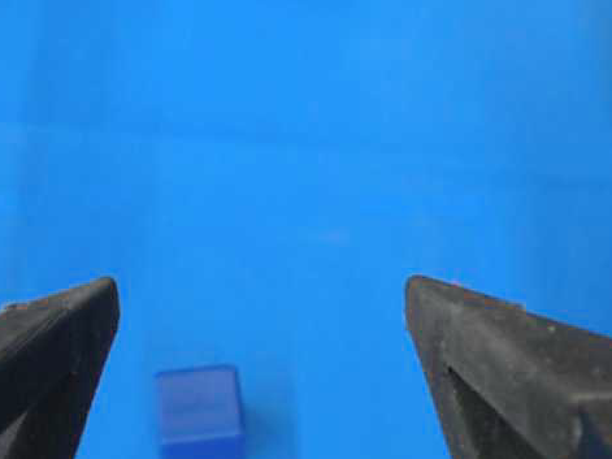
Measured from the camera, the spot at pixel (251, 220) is 19.8 in away.
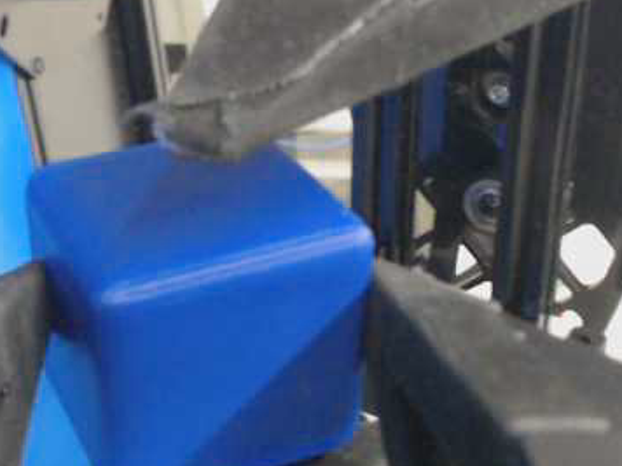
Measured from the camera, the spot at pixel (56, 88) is 24.9 in away.
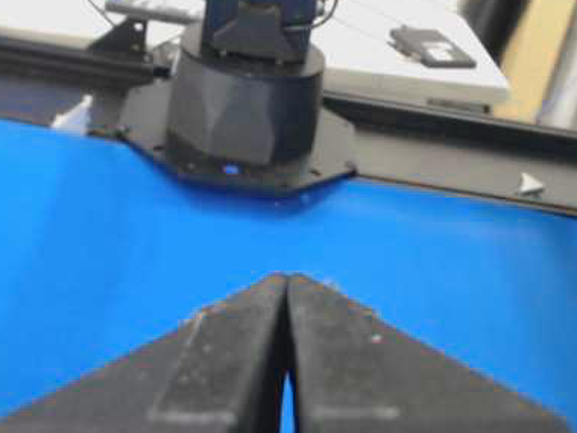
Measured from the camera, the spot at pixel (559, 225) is 32.6 in away.
